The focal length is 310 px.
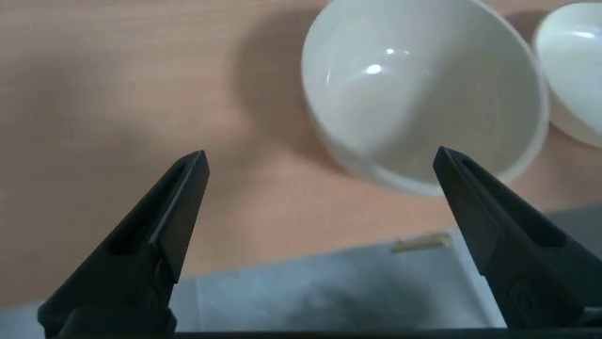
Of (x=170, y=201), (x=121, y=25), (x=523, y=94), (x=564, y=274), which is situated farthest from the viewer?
(x=121, y=25)

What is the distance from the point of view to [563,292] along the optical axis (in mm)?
65

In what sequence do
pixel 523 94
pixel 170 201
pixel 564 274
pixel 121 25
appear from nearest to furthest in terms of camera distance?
pixel 564 274 → pixel 170 201 → pixel 523 94 → pixel 121 25

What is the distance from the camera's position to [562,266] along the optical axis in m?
0.070

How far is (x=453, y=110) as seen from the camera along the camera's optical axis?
0.224 m

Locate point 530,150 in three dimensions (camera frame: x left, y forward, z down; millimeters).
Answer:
(-123, 162, -12)

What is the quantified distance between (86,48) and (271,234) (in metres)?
0.216

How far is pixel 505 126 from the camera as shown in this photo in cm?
18.9

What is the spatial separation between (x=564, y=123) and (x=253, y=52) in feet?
0.812

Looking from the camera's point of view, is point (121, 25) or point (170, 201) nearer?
point (170, 201)

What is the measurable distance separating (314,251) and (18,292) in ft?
0.612

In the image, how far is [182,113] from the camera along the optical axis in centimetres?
23.6

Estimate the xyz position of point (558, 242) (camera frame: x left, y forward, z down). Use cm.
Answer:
(-6.6, 7.8, 1.8)

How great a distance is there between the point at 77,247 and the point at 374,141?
0.219 m

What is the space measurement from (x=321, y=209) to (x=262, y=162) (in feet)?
0.179

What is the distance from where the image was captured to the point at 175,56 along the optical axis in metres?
0.250

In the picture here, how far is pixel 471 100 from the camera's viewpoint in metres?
0.215

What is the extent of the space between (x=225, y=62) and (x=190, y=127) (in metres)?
0.062

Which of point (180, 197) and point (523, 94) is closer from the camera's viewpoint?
point (180, 197)

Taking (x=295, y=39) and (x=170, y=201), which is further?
(x=295, y=39)

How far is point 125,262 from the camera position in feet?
0.241

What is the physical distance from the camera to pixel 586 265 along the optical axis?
70mm

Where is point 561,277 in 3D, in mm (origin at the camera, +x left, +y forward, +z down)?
(-58, 67, 23)
